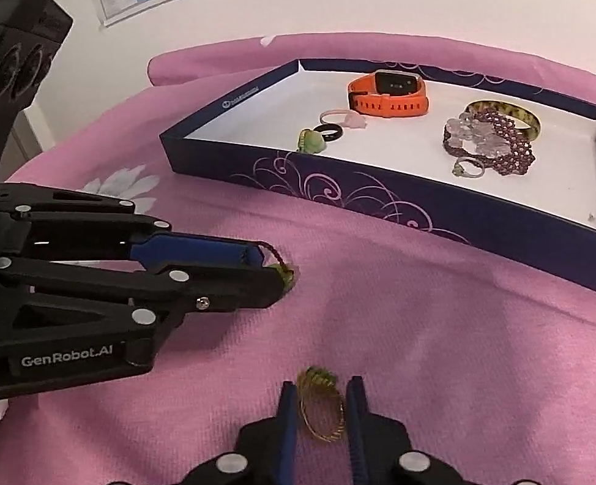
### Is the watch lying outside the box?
No, the watch is inside the box.

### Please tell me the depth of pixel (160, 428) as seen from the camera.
about 0.122 m

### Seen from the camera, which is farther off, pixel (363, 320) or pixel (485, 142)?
pixel (485, 142)

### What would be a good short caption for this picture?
Robot grippers sorting jewelry

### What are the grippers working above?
A pink cloth with white flowers

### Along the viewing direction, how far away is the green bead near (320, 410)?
about 0.119 m

